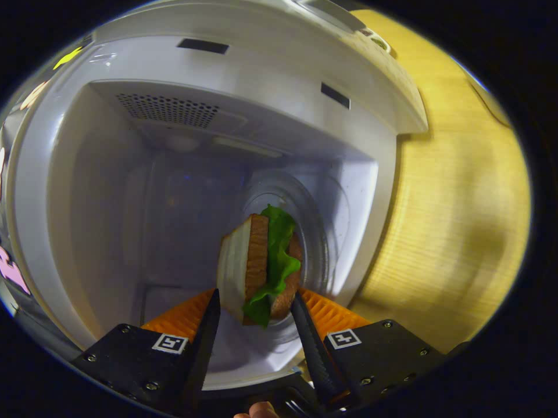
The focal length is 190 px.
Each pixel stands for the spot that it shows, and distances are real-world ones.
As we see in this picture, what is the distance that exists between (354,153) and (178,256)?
0.34m

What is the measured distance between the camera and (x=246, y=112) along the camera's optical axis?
0.08 m

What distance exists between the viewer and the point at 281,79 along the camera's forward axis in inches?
2.73

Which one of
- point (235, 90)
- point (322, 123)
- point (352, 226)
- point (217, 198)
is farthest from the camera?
point (217, 198)

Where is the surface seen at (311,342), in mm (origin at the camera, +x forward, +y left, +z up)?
(70, -20, -76)

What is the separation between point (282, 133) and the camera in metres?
0.11

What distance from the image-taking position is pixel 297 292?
0.419 feet

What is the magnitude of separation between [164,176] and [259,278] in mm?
260

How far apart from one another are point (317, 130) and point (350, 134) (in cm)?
2.5

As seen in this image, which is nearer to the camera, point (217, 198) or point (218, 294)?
point (218, 294)

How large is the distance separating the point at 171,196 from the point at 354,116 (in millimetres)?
299

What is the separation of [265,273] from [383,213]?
10.8 cm

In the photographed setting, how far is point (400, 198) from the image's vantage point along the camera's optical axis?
148 millimetres

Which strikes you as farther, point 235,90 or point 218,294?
point 218,294

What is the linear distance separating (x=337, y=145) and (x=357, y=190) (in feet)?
0.15

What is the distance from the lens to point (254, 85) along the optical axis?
0.216ft

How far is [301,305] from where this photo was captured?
108mm

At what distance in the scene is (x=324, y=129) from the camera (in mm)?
90

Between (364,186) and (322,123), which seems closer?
(322,123)

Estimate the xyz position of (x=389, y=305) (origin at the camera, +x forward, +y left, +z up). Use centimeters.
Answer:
(13.0, -11.0, -10.0)

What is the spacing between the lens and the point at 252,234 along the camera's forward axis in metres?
0.13

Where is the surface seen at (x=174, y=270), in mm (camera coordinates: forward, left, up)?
(306, 202, -139)

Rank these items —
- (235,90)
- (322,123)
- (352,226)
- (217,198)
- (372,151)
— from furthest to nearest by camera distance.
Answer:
(217,198), (352,226), (372,151), (322,123), (235,90)
